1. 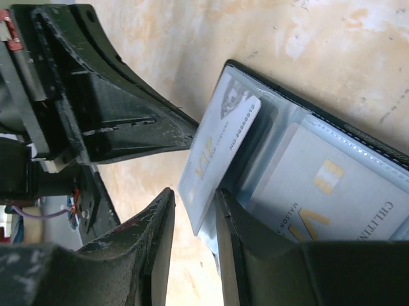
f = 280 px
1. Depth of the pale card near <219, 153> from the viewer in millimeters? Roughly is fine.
146 millimeters
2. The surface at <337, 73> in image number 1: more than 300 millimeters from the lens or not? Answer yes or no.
no
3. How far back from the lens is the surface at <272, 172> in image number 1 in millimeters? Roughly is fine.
121 millimeters
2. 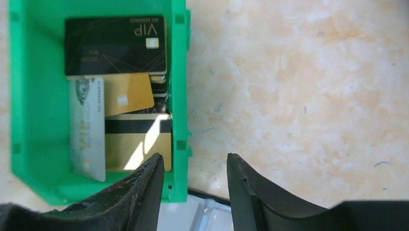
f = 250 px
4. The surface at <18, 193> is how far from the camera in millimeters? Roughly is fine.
242 millimeters
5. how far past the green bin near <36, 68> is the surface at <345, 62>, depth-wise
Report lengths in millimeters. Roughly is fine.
87 millimeters
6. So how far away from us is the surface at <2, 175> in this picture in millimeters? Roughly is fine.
242 millimeters
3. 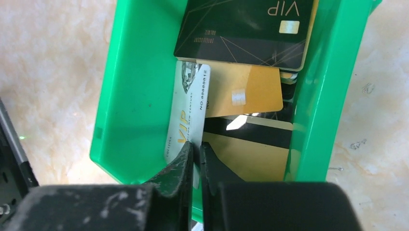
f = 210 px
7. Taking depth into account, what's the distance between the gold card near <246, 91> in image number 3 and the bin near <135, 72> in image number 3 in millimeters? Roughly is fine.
69 millimeters
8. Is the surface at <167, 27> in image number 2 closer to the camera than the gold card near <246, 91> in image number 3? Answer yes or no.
no
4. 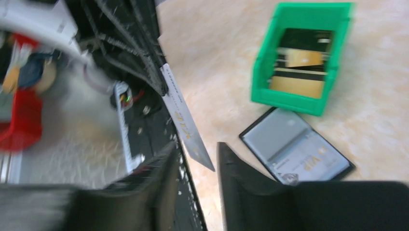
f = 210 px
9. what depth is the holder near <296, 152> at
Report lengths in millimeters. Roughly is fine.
336 millimeters
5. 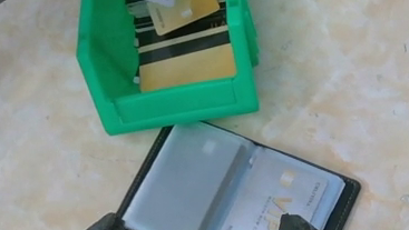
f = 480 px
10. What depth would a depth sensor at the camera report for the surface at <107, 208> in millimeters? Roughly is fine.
379 millimeters
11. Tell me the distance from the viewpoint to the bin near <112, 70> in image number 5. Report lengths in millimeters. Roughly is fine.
376 millimeters
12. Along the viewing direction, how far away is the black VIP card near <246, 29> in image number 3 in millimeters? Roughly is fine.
136 millimeters
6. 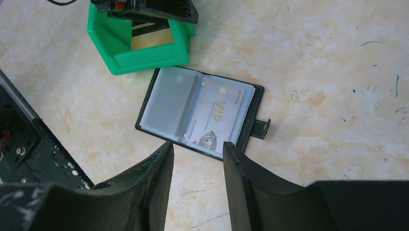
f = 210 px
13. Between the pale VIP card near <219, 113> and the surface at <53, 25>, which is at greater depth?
the surface at <53, 25>
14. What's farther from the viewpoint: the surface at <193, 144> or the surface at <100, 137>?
the surface at <100, 137>
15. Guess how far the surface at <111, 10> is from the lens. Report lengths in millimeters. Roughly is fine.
205 millimeters
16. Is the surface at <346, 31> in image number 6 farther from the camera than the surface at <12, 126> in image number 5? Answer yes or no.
no
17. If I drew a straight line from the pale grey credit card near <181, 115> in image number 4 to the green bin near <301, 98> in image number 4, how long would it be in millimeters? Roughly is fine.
243 millimeters
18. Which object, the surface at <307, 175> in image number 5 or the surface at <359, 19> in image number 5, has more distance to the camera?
the surface at <359, 19> in image number 5
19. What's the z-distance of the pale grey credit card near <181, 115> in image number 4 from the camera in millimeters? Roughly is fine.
161 millimeters
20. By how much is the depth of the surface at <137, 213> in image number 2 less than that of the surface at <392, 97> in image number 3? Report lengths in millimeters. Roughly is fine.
50 millimeters
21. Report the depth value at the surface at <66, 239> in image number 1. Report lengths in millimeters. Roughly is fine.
522 millimeters
